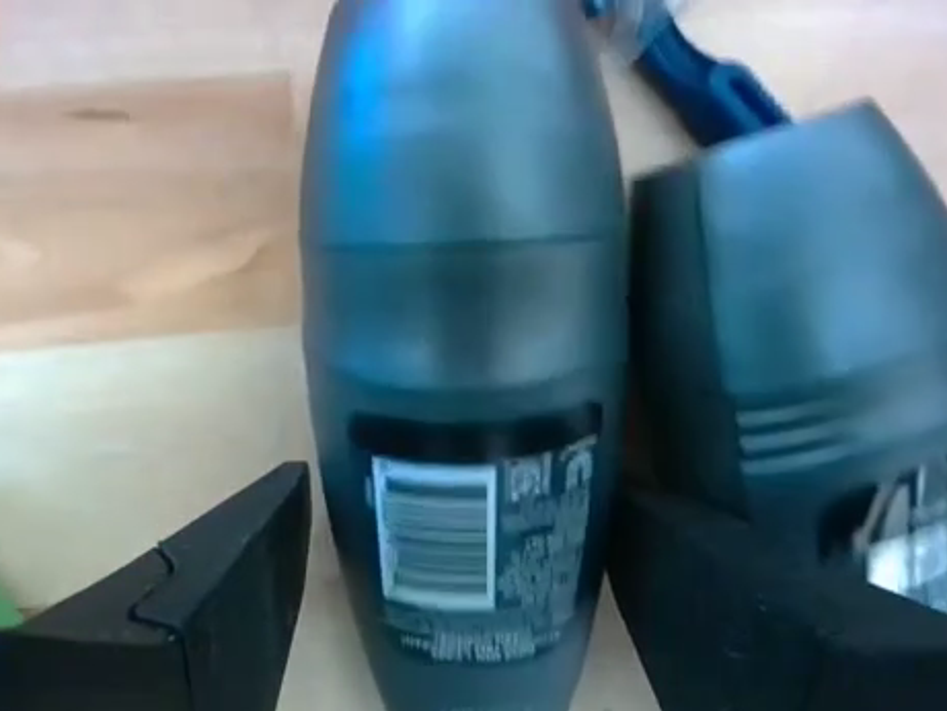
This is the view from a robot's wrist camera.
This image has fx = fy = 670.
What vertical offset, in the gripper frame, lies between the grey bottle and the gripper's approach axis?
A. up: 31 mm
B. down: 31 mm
A.
